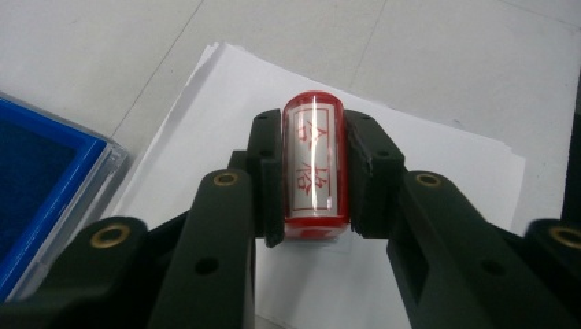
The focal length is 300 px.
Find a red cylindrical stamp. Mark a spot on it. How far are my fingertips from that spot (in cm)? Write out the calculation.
Where the fingertips would meet: at (303, 151), depth: about 10.8 cm
Red cylindrical stamp: at (313, 124), depth: about 10.4 cm
Ahead = object depth - fingertip depth = 10.4 - 10.8 = -0.4 cm
Right of the fingertips: about 0.3 cm
Down from the fingertips: about -0.9 cm
Total distance = sqrt(ahead^2 + right^2 + down^2) = sqrt((-0.4)^2 + 0.3^2 + (-0.9)^2) = 1.0 cm
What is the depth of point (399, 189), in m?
0.082
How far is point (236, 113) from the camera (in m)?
0.141
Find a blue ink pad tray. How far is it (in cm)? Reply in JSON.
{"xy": [60, 161], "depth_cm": 11.7}
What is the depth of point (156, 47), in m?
0.151
